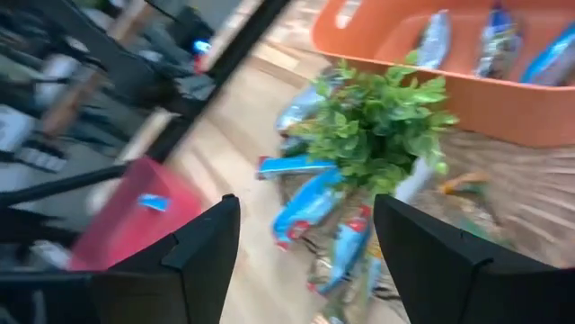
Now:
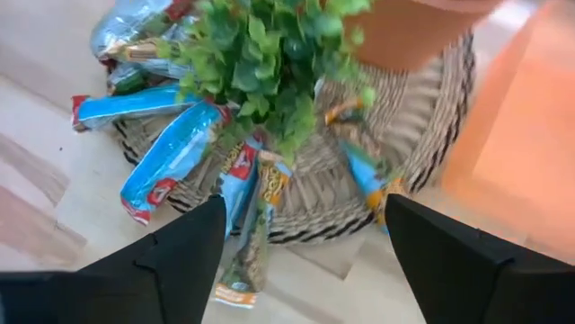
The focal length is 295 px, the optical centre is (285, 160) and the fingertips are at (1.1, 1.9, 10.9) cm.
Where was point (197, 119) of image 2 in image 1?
[330, 178]
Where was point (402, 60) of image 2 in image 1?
[538, 138]
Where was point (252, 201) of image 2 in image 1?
[362, 252]
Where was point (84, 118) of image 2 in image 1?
[263, 170]
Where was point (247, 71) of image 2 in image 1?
[344, 144]
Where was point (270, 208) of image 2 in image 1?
[377, 262]
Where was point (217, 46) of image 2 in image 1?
[330, 127]
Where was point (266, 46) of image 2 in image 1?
[343, 129]
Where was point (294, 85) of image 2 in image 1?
[383, 155]
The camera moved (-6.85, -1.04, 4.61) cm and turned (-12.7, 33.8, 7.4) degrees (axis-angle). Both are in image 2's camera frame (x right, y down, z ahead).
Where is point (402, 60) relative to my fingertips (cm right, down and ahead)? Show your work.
Same point in image 1: (538, 138)
Lens distortion: small
Without the rotation = (538, 138) rotated by (12.7, -33.8, -7.4) degrees = (318, 66)
Disparity in x = 318 - 402 = -84 px
Pixels from centre = 318 - 285 = 33 px
Depth = (focal length · move right - pixels from centre · move ahead) / disparity = (295 · (-6.85) - 33 · 4.61) / (-84) = (-2020.75 - 152.13) / (-84) = -2172.88 / (-84) = 25.9 cm
Right of the camera = (x - centre x) · depth / focal length = (402 - 285) · 25.9 / 295 = 10.3 cm
Down from the camera = (y - centre y) · depth / focal length = (60 - 160) · 25.9 / 295 = -8.8 cm
From the fingertips = (right, down, depth) - fingertips = (10.3, -8.8, 25.9) - (1.1, 1.9, 10.9) = (9.2, -10.7, 15.0) cm
Between the fingers? no
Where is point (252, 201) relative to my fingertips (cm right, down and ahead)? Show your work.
Same point in image 1: (362, 252)
Lens distortion: small
Without the rotation = (362, 252) rotated by (12.7, -33.8, -7.4) degrees = (190, 184)
Disparity in x = 190 - 252 = -62 px
Pixels from centre = 190 - 285 = -95 px
Depth = (focal length · move right - pixels from centre · move ahead) / disparity = (295 · (-6.85) - (-95) · 4.61) / (-62) = (-2020.75 - (-437.95)) / (-62) = -1582.8 / (-62) = 25.5 cm
Right of the camera = (x - centre x) · depth / focal length = (252 - 285) · 25.5 / 295 = -2.9 cm
Down from the camera = (y - centre y) · depth / focal length = (201 - 160) · 25.5 / 295 = 3.5 cm
From the fingertips = (right, down, depth) - fingertips = (-2.9, 3.5, 25.5) - (1.1, 1.9, 10.9) = (-4.0, 1.6, 14.6) cm
Between the fingers? no
